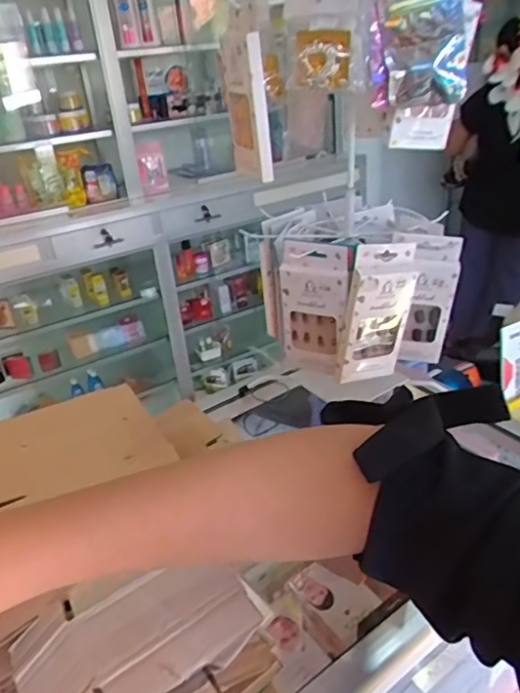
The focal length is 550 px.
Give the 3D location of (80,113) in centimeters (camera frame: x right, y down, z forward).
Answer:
(-61.4, -79.9, 187.5)

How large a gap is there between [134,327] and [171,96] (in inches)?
35.57

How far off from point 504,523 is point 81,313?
1792 millimetres

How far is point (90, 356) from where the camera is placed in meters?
2.01

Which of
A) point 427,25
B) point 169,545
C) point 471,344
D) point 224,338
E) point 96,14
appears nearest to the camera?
point 169,545

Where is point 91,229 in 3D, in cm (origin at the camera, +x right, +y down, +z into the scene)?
(-54.1, -37.5, 175.8)

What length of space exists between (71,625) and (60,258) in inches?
60.81

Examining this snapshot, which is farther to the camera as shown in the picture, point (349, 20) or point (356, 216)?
point (356, 216)

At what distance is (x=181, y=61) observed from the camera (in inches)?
79.66

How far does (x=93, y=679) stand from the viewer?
0.31m

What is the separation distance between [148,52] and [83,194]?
1.914 ft

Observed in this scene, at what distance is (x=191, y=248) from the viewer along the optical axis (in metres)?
2.09

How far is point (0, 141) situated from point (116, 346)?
77.5 centimetres

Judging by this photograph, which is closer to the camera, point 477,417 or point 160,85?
point 477,417

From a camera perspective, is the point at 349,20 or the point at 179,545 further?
the point at 349,20

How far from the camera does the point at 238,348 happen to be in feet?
7.26

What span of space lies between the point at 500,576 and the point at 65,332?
183.0 centimetres

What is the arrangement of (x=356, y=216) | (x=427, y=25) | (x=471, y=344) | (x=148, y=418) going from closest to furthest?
(x=427, y=25) < (x=148, y=418) < (x=356, y=216) < (x=471, y=344)

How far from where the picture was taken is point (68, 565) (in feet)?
0.87

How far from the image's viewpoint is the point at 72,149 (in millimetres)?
1871

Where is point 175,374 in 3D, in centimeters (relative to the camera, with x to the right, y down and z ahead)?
(-33.8, 11.1, 219.0)

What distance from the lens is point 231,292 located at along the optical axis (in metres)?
2.20

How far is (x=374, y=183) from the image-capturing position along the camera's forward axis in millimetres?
2622
